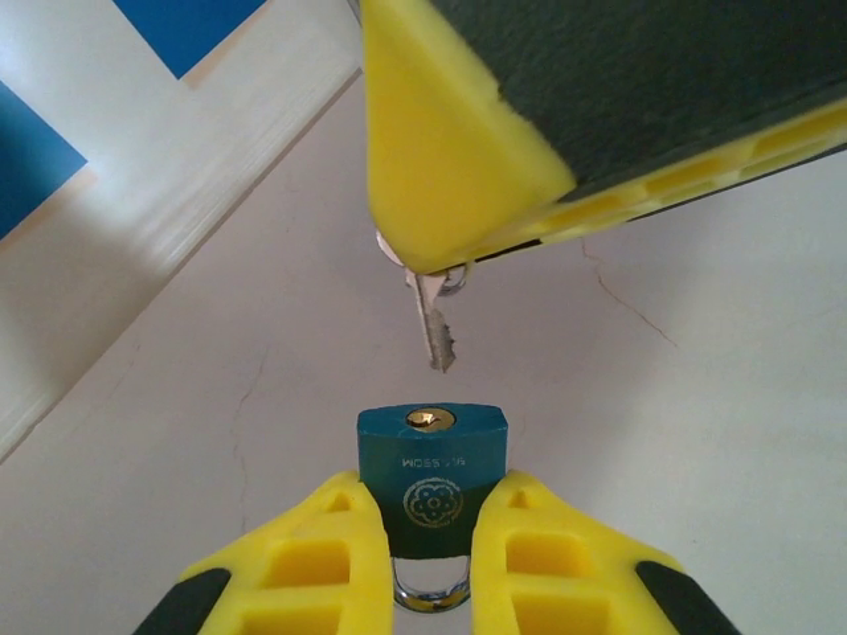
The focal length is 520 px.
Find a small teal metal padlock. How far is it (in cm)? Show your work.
Pixel: (430, 457)
Endpoints: (432, 405), (432, 558)
Apparent span = 558 − 405 = 153 px
Actual span ≈ 2.6 cm
Distance = focal length × actual span ÷ apparent span = 520 × 2.6 ÷ 153 = 8.8 cm
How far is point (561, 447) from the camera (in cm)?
25.3
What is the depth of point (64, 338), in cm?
49.6
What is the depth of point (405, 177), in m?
0.07
